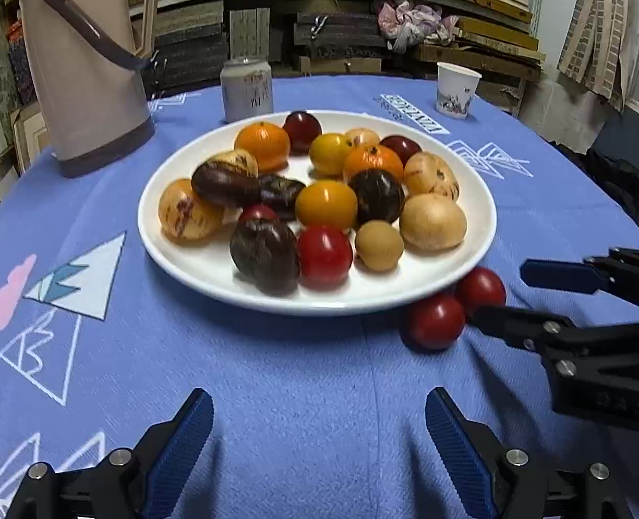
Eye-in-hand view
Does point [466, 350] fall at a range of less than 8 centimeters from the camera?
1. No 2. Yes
1
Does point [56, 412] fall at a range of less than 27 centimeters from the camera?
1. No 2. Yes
2
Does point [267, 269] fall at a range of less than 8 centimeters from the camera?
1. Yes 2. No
2
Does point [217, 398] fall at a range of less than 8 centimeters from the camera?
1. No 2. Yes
1
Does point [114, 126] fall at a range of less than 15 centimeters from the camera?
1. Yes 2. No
2
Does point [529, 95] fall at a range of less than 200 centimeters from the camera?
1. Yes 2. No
1
